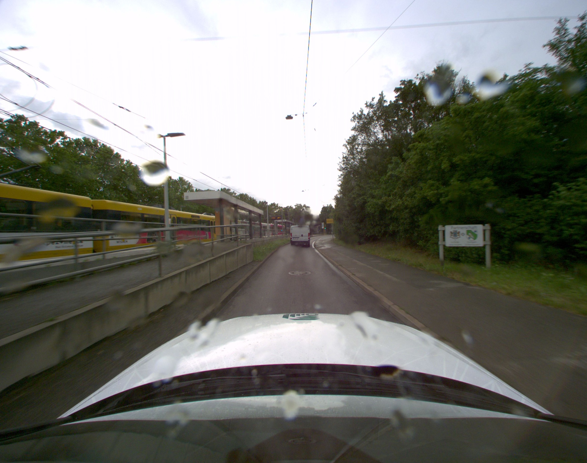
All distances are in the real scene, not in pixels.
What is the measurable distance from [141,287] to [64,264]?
196cm

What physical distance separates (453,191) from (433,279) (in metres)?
3.39

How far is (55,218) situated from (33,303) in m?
1.92

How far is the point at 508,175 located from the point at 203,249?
10.9 metres

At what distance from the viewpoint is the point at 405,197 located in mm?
9469

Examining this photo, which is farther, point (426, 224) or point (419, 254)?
point (419, 254)

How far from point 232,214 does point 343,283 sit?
958 centimetres

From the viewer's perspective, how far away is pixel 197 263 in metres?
5.51

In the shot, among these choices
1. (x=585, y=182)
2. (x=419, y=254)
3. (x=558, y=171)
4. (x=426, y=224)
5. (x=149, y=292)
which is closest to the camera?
(x=149, y=292)

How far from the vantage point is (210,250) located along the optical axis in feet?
26.4

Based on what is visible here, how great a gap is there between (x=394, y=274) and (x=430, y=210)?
3.72m

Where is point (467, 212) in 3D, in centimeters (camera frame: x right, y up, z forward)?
(626, 65, 811)

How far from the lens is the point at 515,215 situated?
6.76m

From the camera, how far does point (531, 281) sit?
4799 mm

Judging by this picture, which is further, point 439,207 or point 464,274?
point 439,207

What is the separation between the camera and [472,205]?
7445 mm

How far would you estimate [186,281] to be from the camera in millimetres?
4775

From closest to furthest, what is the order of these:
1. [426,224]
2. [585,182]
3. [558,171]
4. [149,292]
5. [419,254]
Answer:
[149,292]
[585,182]
[558,171]
[426,224]
[419,254]

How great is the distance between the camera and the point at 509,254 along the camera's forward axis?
733 cm

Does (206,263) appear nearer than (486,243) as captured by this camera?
Yes

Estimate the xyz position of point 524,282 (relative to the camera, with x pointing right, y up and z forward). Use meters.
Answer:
(4.67, -1.06, 4.53)

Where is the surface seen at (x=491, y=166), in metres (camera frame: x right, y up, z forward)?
(7.61, 2.48, 8.63)

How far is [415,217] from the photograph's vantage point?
10218 mm
